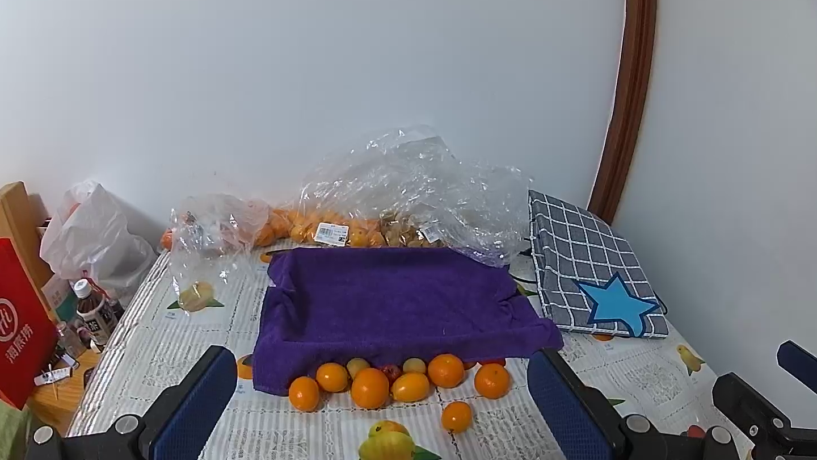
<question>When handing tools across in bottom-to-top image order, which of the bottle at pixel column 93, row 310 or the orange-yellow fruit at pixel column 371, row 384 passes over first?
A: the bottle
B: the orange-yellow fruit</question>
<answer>B: the orange-yellow fruit</answer>
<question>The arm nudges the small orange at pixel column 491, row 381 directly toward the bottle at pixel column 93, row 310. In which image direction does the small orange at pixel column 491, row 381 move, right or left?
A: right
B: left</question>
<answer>B: left</answer>
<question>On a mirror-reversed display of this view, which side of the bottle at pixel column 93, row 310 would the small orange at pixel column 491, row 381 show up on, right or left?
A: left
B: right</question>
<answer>A: left</answer>
